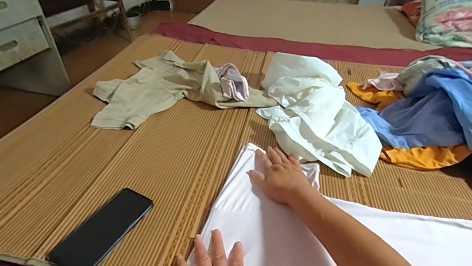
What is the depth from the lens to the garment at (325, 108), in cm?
70.1
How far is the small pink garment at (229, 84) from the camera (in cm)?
77.6
